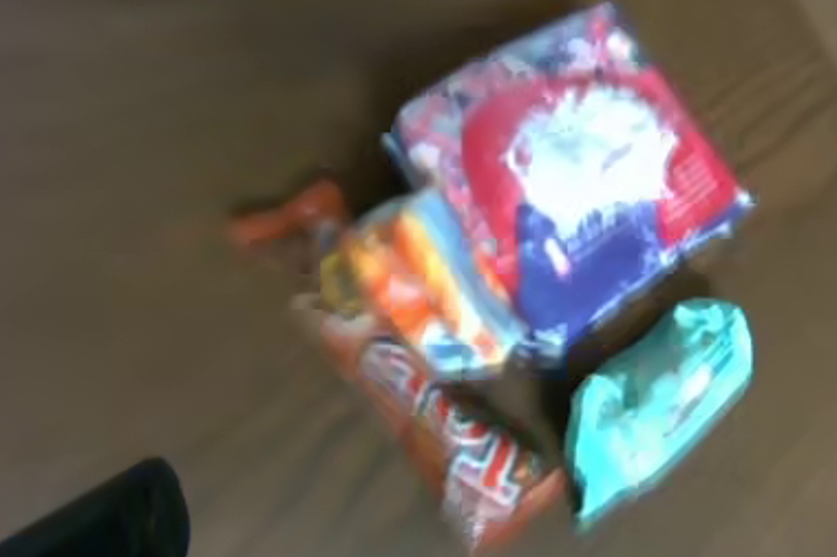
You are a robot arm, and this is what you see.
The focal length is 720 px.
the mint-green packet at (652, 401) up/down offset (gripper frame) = Down: 13.0 cm
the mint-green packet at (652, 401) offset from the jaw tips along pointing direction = 19.8 cm
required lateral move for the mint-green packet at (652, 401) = Right
